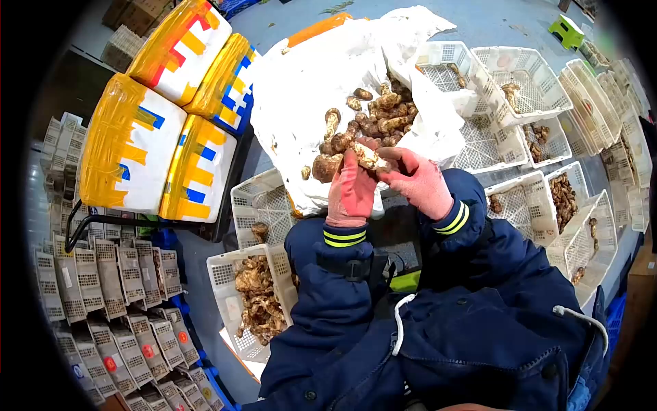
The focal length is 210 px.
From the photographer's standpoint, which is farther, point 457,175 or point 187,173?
point 187,173

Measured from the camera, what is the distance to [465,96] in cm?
68.9

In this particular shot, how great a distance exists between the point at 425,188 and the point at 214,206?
2.981 ft

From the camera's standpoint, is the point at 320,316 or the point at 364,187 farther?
the point at 364,187

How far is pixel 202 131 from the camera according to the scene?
27.15 inches

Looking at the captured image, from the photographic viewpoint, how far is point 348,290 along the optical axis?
0.314 m

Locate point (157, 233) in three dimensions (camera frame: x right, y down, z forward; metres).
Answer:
(-1.336, 0.200, 1.054)

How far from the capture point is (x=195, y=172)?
2.334ft

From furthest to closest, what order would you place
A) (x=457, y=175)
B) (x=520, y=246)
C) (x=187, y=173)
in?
(x=187, y=173), (x=457, y=175), (x=520, y=246)

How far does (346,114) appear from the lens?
0.607 m

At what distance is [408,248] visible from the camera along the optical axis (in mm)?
857

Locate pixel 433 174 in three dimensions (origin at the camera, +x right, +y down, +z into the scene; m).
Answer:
(0.126, -0.043, 0.278)

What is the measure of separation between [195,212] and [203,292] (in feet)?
2.366

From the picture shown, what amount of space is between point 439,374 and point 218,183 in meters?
1.012

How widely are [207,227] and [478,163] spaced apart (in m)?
1.303

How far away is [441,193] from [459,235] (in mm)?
70

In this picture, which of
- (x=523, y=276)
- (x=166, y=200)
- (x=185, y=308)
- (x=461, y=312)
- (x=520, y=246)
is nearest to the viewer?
(x=461, y=312)

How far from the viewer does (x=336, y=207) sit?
32.1cm

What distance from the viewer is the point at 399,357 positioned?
17.5 centimetres

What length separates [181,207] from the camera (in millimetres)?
659

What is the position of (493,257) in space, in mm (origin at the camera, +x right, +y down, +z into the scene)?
(229, 79, 257)

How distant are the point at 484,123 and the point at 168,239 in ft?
6.729

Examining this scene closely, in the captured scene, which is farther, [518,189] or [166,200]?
[518,189]
